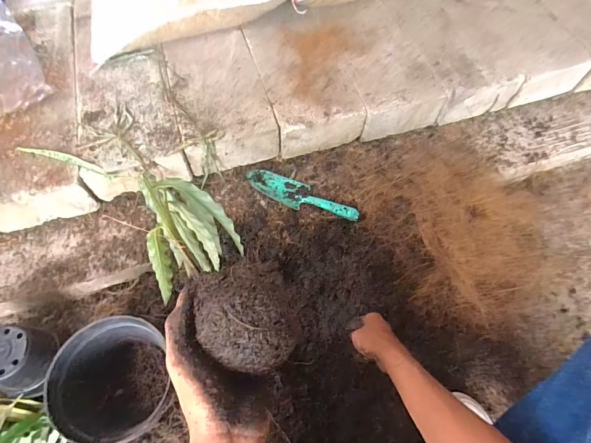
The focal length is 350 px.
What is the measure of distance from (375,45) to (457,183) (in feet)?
1.37

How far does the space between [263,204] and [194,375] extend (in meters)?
0.53

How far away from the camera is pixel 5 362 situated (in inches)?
22.61

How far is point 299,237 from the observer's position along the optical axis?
752mm

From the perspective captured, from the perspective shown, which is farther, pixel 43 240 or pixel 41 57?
pixel 41 57

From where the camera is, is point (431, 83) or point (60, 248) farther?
point (431, 83)

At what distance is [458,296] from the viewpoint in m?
0.69

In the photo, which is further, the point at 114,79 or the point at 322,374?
the point at 114,79

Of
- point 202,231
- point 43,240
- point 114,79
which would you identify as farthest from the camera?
point 114,79

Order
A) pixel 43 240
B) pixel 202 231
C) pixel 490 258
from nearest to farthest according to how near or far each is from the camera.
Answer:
pixel 202 231, pixel 490 258, pixel 43 240

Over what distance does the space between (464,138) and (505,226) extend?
0.882ft

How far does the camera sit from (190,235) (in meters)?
0.47

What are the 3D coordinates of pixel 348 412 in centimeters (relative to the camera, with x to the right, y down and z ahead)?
(10.2, 36.8, 68.0)

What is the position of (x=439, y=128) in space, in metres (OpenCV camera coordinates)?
(0.356, -0.230, 0.876)

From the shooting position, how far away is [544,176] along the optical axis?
0.87 m

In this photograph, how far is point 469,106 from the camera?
33.70 inches

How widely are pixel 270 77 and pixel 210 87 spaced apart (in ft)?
0.46

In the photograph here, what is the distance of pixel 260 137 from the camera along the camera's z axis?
769 millimetres

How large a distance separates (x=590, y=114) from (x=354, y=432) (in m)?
0.96

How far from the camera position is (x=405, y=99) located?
80.2 cm

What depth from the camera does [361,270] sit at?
29.63 inches

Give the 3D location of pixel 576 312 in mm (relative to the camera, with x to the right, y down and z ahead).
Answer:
(605, 195, 761)

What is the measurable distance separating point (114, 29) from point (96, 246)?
500 millimetres
